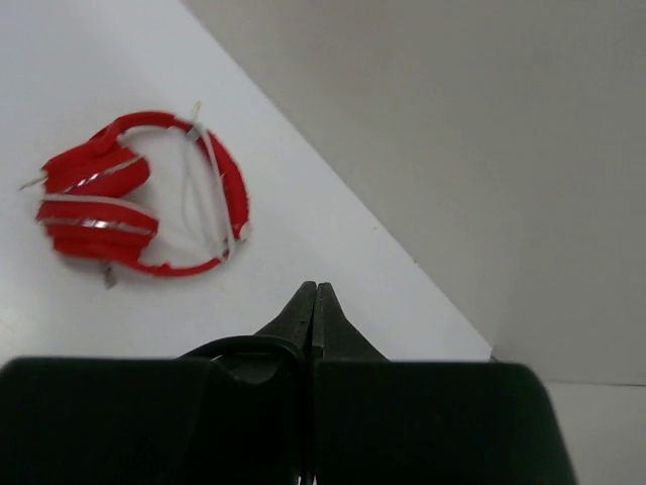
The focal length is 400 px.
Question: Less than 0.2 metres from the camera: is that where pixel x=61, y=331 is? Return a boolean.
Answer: False

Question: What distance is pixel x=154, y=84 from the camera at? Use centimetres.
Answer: Close to 45.5 centimetres.

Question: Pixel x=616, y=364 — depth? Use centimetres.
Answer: The depth is 58.3 centimetres.

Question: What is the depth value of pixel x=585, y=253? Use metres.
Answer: Depth: 0.470 metres.

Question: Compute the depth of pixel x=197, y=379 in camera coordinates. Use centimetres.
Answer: About 3.2 centimetres from the camera.

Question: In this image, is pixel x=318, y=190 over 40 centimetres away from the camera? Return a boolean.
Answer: True

